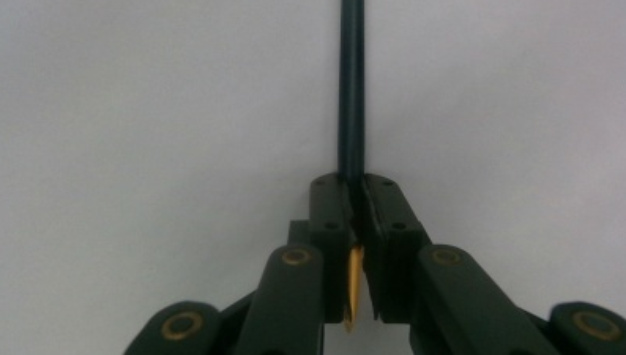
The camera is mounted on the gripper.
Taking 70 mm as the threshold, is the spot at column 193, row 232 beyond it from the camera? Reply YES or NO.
YES.

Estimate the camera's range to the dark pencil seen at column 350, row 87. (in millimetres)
106

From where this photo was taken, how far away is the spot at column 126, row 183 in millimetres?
109

